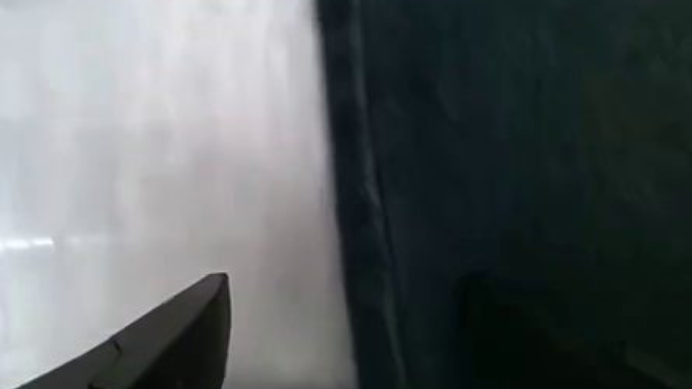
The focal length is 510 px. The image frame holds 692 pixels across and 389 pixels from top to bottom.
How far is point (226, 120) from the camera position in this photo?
118 millimetres

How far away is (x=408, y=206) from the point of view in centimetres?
11.4

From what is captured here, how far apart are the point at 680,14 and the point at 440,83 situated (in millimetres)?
50

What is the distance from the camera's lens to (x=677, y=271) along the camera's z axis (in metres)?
0.111

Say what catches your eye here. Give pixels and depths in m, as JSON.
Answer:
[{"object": "dark cloth", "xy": [548, 164], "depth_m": 0.113}]

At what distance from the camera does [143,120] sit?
119 mm

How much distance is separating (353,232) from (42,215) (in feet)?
0.258

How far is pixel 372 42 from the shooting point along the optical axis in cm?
11.6

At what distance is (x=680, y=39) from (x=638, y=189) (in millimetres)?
32

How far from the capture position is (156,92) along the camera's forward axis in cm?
11.9

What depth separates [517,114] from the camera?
4.45 inches

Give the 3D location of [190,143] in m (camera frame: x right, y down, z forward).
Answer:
(-0.038, -0.012, 0.119)

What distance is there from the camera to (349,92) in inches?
4.56

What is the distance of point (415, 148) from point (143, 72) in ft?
0.222

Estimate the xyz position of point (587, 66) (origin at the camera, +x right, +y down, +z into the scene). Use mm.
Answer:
(51, -27, 112)
